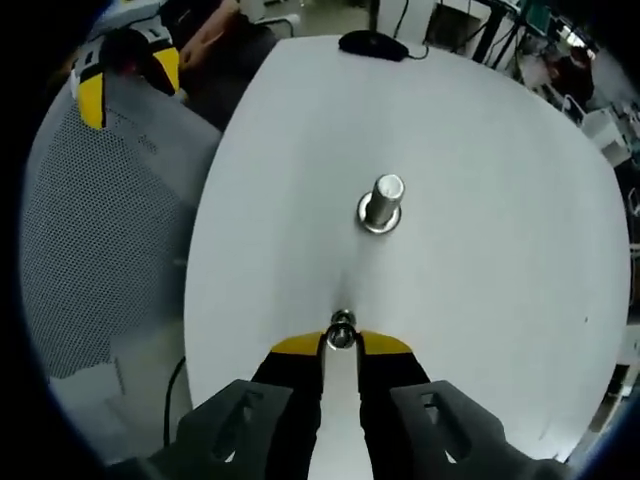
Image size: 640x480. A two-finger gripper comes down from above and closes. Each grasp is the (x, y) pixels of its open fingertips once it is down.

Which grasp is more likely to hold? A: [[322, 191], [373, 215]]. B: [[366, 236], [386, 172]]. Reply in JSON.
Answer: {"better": "B", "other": "finger_hits_object"}

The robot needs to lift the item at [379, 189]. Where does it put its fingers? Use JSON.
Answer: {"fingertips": [[356, 193], [407, 217]]}

